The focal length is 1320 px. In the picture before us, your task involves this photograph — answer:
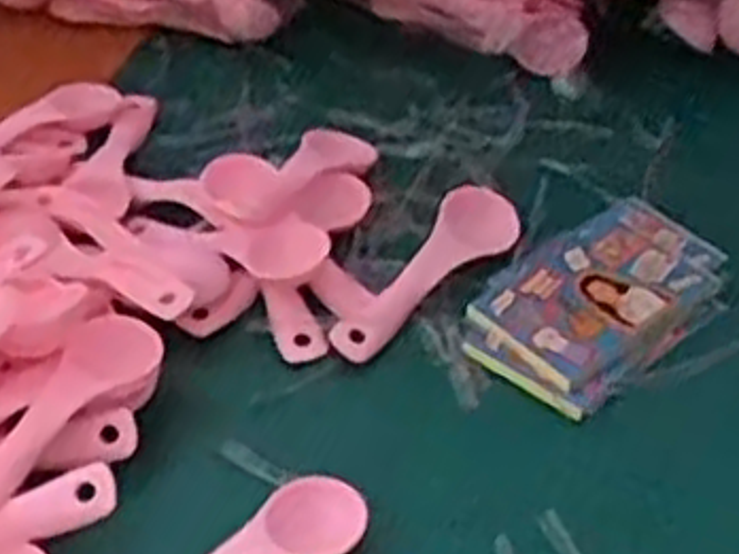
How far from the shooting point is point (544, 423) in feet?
1.714

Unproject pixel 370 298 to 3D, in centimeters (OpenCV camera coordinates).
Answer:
(0.0, 0.9, 56.4)

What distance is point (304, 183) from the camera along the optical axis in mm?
605

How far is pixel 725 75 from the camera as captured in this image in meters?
0.679

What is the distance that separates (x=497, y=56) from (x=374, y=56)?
0.065m

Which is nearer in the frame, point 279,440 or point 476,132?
point 279,440

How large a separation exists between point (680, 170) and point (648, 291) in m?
0.171

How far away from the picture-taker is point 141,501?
487 millimetres

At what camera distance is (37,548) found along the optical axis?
0.464 m

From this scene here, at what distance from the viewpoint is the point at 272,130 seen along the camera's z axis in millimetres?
669

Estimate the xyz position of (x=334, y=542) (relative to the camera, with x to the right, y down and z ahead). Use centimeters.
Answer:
(-1.2, 9.3, 46.0)

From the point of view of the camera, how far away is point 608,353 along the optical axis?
1.735ft

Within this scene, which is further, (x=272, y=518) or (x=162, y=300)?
(x=162, y=300)

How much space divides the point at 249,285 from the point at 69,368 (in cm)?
9.0

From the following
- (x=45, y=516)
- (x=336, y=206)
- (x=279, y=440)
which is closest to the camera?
(x=45, y=516)

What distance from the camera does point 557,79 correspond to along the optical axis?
2.230 ft

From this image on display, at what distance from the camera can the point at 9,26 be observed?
0.741 m

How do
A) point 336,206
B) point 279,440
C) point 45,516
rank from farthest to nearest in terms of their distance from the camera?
point 336,206
point 279,440
point 45,516

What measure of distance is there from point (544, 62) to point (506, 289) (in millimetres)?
178

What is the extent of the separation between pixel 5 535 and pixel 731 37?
0.425 metres

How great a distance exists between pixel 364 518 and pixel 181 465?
79mm

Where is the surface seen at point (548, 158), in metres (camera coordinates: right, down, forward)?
(0.088, -0.058, 0.642)

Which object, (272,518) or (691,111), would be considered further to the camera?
(691,111)
